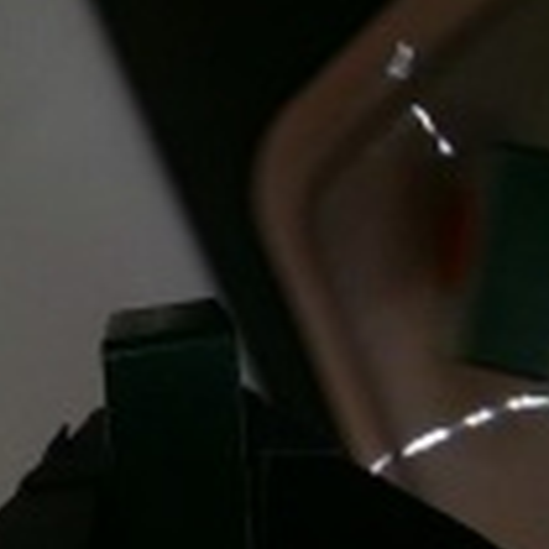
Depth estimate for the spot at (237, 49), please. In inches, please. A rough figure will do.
9 inches.
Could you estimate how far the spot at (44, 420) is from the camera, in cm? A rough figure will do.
23 centimetres.
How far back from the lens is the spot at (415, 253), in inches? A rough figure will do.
9 inches.
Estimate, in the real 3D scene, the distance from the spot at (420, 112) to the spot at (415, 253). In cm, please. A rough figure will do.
3 centimetres.
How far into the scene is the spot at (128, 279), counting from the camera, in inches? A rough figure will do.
9 inches.
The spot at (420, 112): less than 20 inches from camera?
Yes.
